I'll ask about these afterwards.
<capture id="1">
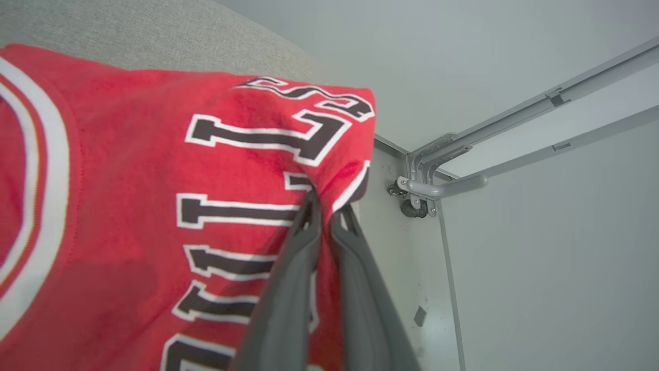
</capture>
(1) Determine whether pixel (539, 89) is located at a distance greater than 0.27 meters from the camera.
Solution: yep
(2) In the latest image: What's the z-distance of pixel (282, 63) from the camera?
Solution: 0.276 meters
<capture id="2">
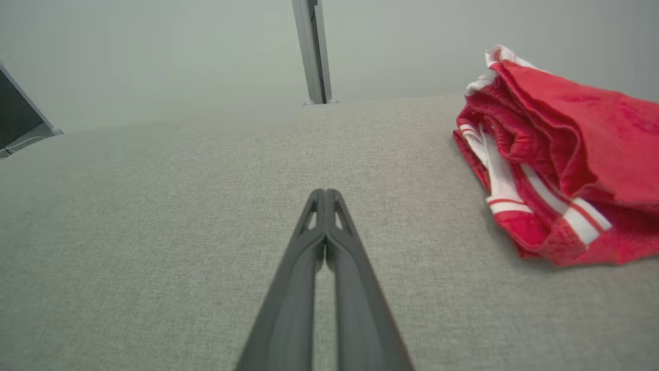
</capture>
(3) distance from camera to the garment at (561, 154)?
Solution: 0.160 meters
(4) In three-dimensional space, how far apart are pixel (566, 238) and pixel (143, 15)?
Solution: 0.875 meters
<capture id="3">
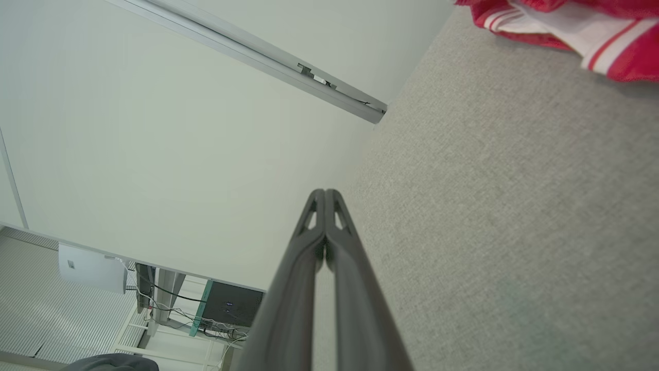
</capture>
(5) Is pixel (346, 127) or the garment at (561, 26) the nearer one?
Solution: the garment at (561, 26)
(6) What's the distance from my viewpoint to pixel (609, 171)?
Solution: 0.112 meters
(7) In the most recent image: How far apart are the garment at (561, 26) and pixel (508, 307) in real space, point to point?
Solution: 0.159 meters
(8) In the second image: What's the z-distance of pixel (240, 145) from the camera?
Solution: 0.323 meters
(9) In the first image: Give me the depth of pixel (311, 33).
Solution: 0.546 meters
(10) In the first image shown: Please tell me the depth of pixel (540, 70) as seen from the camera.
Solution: 0.604 meters
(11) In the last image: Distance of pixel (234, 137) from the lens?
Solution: 0.728 meters
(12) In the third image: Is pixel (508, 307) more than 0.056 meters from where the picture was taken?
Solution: yep
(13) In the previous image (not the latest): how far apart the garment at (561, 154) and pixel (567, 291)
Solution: 0.088 meters
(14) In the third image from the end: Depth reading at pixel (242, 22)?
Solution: 0.263 meters
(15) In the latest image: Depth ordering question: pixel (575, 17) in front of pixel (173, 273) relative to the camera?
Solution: yep
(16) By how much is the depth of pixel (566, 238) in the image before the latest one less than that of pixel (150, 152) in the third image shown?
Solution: 0.612 meters
